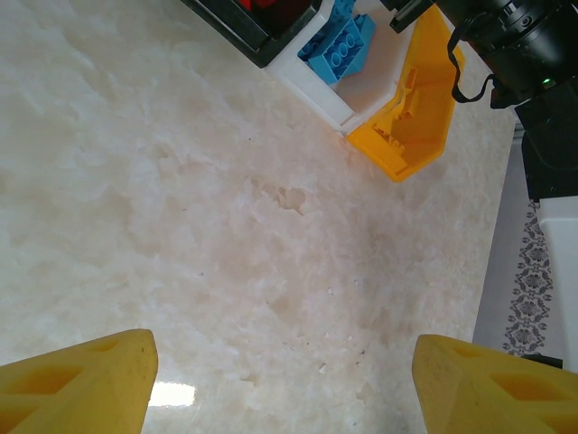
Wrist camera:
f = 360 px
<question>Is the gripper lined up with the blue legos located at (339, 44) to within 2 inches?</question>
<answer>No</answer>
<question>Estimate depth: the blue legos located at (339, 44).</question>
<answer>13.6 inches</answer>
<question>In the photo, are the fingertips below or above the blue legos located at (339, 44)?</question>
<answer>Below</answer>
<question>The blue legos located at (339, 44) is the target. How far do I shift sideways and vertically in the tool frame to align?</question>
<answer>Right 2.0 inches, up 2.9 inches</answer>
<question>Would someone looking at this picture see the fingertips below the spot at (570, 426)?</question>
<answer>No</answer>
